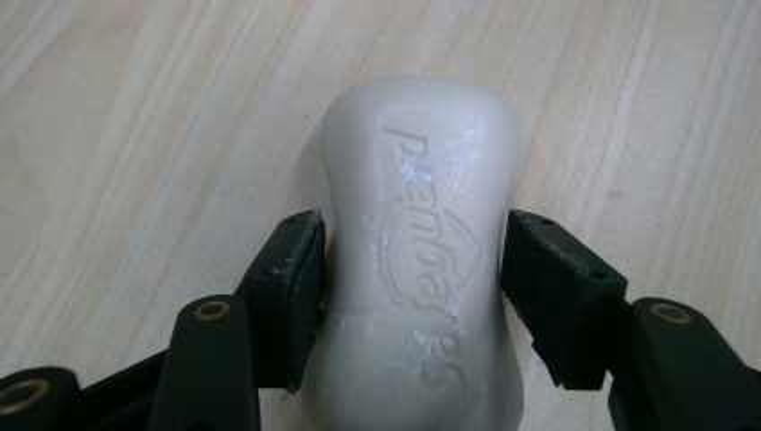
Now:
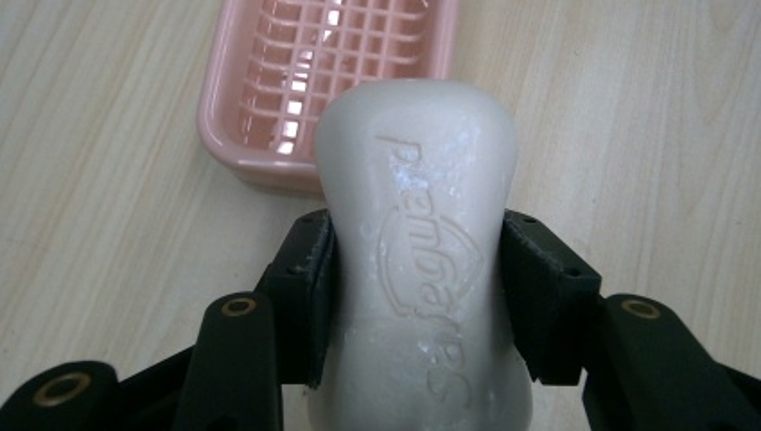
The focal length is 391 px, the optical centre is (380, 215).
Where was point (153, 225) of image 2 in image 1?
out of view
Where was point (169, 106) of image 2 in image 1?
out of view
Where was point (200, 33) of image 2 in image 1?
out of view
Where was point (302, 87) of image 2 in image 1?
out of view
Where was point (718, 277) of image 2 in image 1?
[743, 48]
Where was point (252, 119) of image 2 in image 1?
out of view
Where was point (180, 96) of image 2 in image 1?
out of view
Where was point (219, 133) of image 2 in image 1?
out of view
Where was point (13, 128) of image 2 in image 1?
out of view
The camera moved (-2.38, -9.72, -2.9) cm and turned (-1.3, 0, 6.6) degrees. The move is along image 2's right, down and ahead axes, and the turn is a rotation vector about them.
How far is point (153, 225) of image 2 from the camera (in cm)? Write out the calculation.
In image 1: out of view, so can't triangulate
Estimated depth ~ 16.0 cm
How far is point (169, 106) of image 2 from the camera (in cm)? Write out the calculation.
In image 1: out of view, so can't triangulate
Estimated depth ~ 16.8 cm
